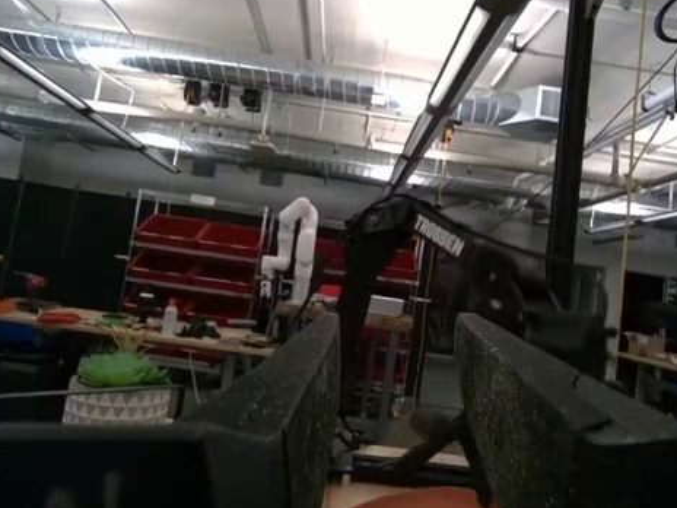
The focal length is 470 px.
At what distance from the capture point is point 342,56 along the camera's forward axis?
3516 millimetres

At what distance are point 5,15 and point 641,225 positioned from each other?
18.778 ft

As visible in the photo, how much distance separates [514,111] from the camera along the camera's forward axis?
3202 millimetres

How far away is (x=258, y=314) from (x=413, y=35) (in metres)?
2.214

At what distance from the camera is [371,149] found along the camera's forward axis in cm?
446.3

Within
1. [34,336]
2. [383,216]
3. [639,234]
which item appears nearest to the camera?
[383,216]

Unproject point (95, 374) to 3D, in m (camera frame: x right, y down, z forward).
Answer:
(-0.321, 0.159, 0.638)

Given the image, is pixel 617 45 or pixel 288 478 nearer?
pixel 288 478

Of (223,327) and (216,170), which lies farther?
(216,170)

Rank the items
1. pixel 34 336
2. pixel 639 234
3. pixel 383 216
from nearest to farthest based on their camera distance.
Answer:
pixel 383 216, pixel 34 336, pixel 639 234

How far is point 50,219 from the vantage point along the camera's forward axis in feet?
11.870

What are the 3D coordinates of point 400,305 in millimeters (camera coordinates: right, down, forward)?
(418, 347, 3154)

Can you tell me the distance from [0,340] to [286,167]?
289.2 cm

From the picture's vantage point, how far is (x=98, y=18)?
3.573 m

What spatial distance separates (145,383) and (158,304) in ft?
10.019

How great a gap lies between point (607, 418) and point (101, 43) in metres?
4.129

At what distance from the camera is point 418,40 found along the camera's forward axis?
3.195 metres

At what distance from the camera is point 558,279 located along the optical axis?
51.2 cm

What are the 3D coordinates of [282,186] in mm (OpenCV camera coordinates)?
(-568, -694, 4882)

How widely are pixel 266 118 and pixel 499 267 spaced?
4081 mm

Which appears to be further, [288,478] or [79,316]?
[79,316]

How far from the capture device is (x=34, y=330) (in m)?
2.773

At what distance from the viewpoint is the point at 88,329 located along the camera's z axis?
8.691 feet
